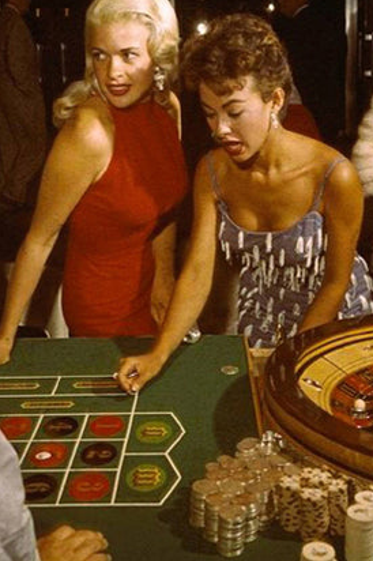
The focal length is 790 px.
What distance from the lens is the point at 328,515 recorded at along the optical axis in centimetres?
119

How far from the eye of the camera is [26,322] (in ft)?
10.1

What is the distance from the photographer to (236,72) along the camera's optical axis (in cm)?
215

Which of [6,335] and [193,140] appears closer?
[6,335]

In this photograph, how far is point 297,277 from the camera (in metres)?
2.45

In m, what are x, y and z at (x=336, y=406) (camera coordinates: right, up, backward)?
(0.30, -0.25, -1.55)

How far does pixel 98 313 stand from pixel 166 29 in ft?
3.15

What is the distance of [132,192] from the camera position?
2627mm

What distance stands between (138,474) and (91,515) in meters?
0.14

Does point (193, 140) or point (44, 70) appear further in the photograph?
point (44, 70)

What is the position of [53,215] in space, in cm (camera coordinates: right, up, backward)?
(-40, 20, -244)

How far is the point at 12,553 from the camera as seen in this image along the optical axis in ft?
3.38

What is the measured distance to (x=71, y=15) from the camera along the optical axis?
6738mm

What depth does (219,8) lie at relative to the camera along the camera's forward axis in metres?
6.48

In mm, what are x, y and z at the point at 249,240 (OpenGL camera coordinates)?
(197, 124, -2457)

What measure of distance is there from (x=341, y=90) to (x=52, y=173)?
466 centimetres

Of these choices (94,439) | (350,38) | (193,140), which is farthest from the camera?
(350,38)

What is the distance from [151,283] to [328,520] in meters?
1.62

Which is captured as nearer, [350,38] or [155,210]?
[155,210]

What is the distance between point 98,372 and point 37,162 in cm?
516

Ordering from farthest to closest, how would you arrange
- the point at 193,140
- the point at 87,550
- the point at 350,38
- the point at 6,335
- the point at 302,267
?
the point at 350,38 > the point at 193,140 > the point at 302,267 > the point at 6,335 > the point at 87,550

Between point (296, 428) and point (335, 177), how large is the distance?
116cm

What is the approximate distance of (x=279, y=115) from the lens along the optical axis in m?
2.44
